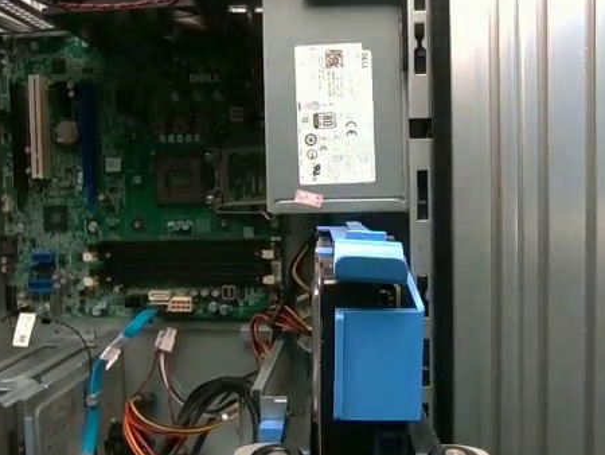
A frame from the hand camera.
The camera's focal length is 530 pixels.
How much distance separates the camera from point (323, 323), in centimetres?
12.2 centimetres
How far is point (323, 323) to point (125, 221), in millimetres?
367 millimetres
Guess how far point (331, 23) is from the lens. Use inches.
11.5 inches
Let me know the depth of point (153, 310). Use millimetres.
431 millimetres
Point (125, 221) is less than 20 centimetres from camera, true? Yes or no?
no
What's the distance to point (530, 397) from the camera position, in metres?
0.455 metres
